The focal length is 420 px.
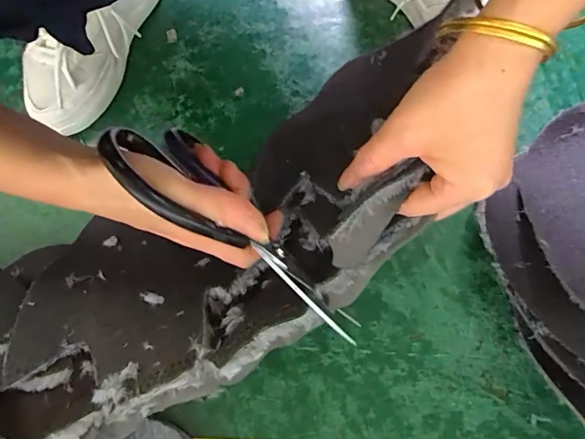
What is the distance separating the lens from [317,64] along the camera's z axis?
1.533 ft

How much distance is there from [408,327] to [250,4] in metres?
0.400

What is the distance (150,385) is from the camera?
29.6 centimetres

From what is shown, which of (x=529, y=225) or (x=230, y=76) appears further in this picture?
(x=230, y=76)

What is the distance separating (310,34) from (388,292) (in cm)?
30.1

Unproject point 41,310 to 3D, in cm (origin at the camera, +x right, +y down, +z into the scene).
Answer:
(-20.9, 7.6, 34.9)

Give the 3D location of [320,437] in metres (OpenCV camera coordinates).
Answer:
(0.024, 0.191, 0.368)

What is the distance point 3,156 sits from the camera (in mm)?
231

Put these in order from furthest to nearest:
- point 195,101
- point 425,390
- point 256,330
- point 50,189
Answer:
point 195,101 → point 425,390 → point 256,330 → point 50,189

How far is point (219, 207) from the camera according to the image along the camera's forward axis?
0.745 feet

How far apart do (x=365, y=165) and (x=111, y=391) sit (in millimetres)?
231

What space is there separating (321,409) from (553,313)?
20.6 cm

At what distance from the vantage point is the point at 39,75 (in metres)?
0.426

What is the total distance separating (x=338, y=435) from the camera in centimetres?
36.8

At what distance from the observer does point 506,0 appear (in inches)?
7.69

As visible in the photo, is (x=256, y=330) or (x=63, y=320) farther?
(x=63, y=320)

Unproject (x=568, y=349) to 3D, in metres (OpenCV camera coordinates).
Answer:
(0.206, 0.097, 0.314)

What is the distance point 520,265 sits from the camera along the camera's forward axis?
13.75 inches

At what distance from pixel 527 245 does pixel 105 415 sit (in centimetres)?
35.6

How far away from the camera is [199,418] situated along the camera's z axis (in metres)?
0.375

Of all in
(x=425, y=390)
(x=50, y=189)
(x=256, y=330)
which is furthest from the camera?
(x=425, y=390)

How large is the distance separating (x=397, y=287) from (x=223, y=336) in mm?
180

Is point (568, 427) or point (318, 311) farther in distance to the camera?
point (568, 427)
